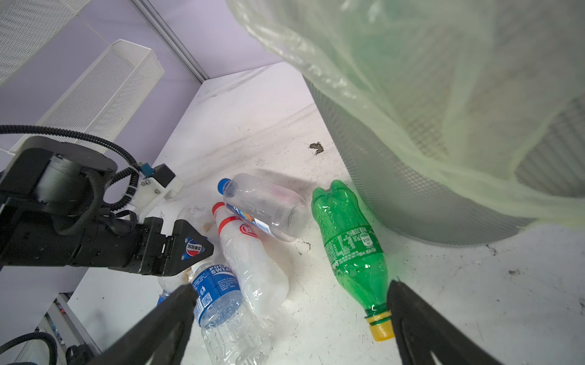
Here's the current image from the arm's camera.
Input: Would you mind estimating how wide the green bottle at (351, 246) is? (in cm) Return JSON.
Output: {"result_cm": 5.6}
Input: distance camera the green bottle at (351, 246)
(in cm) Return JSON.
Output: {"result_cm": 21.7}
